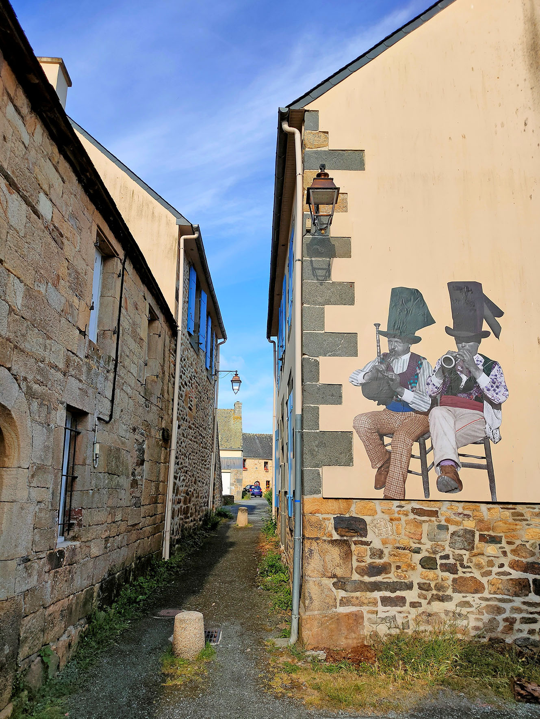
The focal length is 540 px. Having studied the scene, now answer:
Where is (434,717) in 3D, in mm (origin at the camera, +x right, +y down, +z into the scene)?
(1134, 2474, 3727)

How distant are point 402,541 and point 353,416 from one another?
123cm

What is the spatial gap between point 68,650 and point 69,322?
2.58 m

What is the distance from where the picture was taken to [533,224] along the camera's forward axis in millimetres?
5664

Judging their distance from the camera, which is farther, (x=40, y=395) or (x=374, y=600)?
(x=374, y=600)

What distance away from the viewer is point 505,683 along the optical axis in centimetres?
424

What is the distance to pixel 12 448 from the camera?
340 cm

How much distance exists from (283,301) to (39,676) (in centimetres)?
674

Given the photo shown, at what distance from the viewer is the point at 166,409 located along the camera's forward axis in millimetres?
8531

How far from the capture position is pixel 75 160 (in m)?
4.34

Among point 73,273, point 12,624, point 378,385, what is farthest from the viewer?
point 378,385

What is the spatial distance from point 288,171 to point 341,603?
16.1ft

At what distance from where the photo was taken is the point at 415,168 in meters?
5.73

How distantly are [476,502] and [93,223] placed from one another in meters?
4.39

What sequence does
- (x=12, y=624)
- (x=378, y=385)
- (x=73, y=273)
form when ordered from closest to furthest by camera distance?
(x=12, y=624) → (x=73, y=273) → (x=378, y=385)

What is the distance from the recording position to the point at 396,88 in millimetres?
5859

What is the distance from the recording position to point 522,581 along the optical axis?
16.1 feet

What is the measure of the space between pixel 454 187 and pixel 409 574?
3.93 m

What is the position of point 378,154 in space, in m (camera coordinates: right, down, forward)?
(1.16, -2.18, 5.73)

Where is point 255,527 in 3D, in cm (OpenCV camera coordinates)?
(-37, 441, 1415)

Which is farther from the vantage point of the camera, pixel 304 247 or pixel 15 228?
pixel 304 247

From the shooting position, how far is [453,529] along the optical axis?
16.4 ft

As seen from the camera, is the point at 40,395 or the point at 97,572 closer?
the point at 40,395
